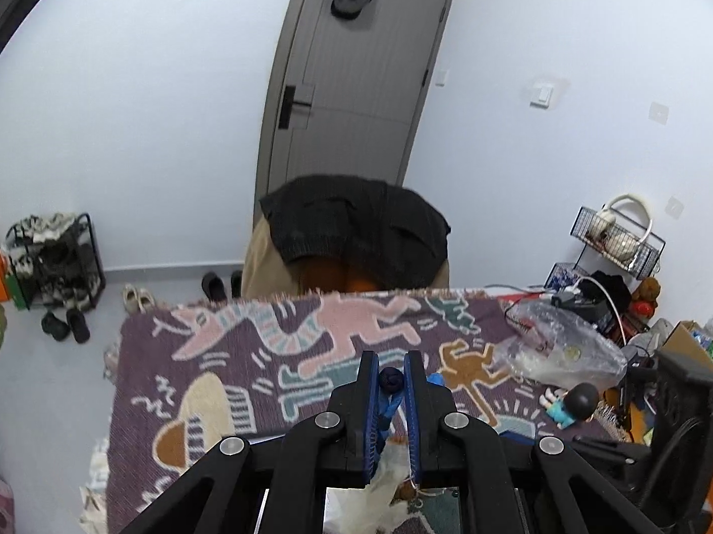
Prompt: Of the two, the black garment @ column 379, row 227 and the patterned cloth @ column 199, row 375, which one is farther back? Tell me briefly.
Response: The black garment is further away.

Prompt: Estimate the actual length of the black garment @ column 379, row 227. No need to be exact. Tell me briefly.
Response: My estimate is 49cm.

Prompt: What is the direct line distance between the patterned cloth @ column 199, row 375 and the black garment @ column 379, row 227? No need to be exact. Tell me briefly.
Response: Straight line: 53cm.

